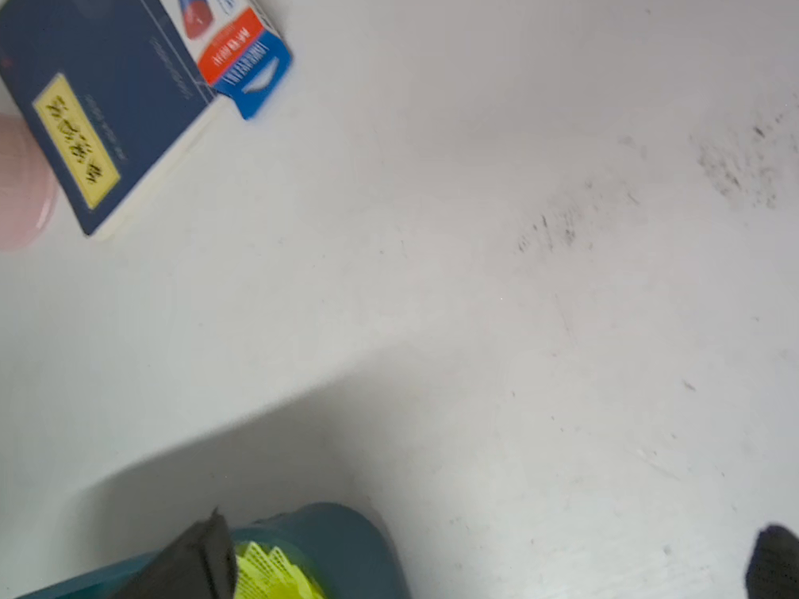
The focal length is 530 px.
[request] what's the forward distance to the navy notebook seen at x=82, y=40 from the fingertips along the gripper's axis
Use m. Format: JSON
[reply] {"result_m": 0.315}
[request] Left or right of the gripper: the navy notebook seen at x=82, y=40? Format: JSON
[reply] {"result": "left"}
